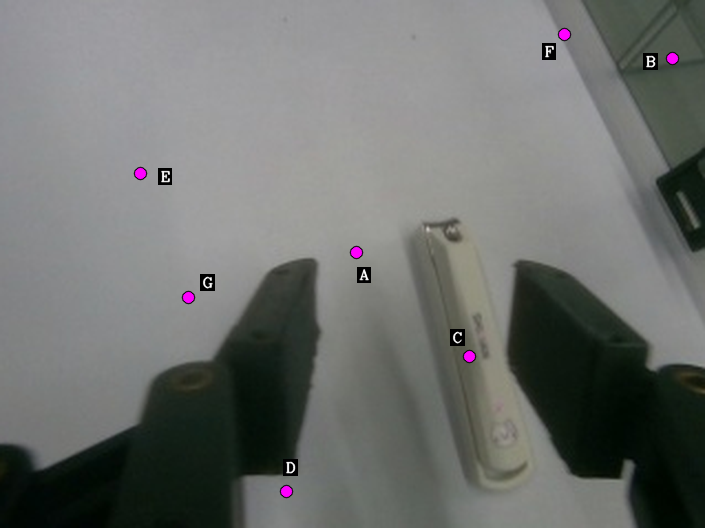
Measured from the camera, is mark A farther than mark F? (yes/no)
No
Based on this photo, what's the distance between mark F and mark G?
~163 millimeters
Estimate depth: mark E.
~139 millimeters
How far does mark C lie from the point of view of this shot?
~123 millimeters
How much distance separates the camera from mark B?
~148 millimeters
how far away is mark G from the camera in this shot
~130 millimeters
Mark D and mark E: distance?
~95 millimeters
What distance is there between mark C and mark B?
~118 millimeters
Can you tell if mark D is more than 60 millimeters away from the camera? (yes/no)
Yes
